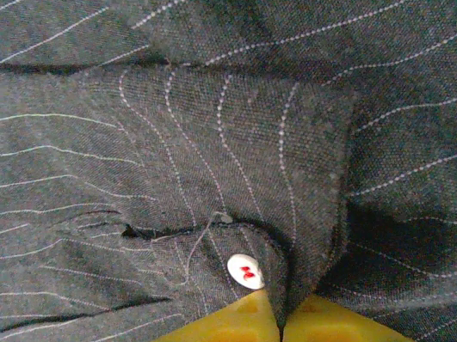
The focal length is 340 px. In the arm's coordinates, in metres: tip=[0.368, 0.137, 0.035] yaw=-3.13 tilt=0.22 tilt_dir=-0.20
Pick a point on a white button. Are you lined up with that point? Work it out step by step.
White button: at (245, 271)
Spot straight below the gripper: (287, 275)
Error right in the picture: about -0.010 m
Error up in the picture: about 0.008 m
Picture right, in the arm's axes = (cos(yaw), sin(yaw)) = (cos(-3.13), sin(-3.13)) = (-1.000, -0.012)
Picture up, in the arm's axes = (-sin(yaw), cos(yaw)) = (0.012, -1.000)
Move = error right * picture right + error up * picture up = -0.010 * (-1.000, -0.012) + 0.008 * (0.012, -1.000) = (0.010, -0.008) m
Target = tip + move = (0.368, 0.137) + (0.010, -0.008) = (0.378, 0.129) m
Distance to move = sqrt(0.010^2 + (-0.008)^2) = 0.013 m
Lined up (within 0.02 m)? 0.013 < 0.02, so yes
